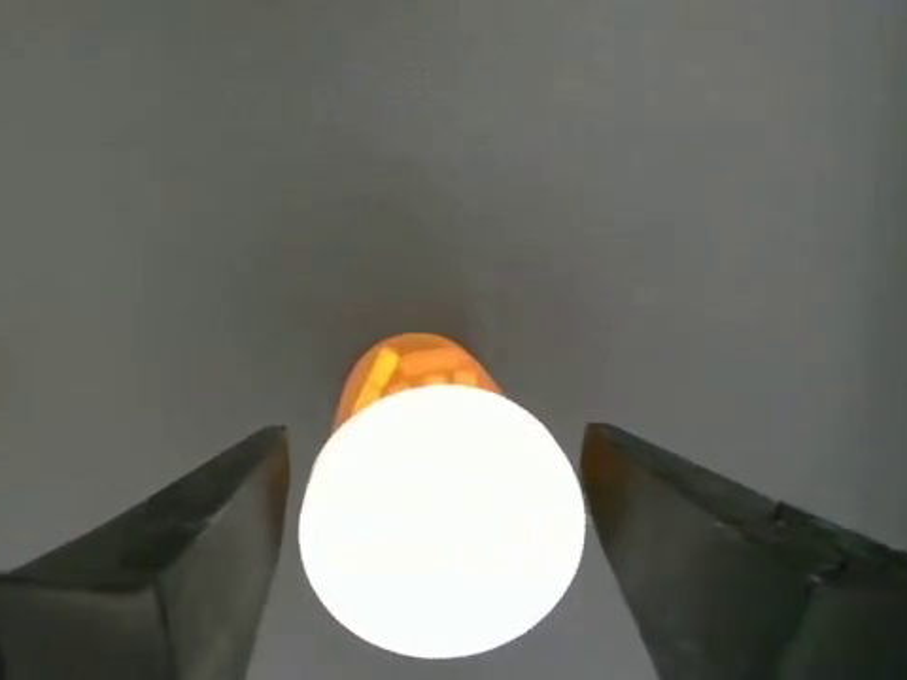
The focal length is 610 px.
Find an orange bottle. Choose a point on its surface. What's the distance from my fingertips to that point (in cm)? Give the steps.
Where the fingertips would meet: pixel (434, 447), depth ~ 10.9 cm
Orange bottle: pixel (443, 495), depth ~ 9.5 cm
Forward = object depth - fingertip depth = 9.5 - 10.9 = -1.4 cm
Right of the fingertips ~ 0.0 cm
Down from the fingertips ~ 0.5 cm
Distance = sqrt(forward**2 + right**2 + down**2) = sqrt((-1.4)**2 + 0.0**2 + 0.5**2) = 1.5 cm
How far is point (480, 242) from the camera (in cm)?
15.0
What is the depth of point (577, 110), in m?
0.143
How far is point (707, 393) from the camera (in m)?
0.158
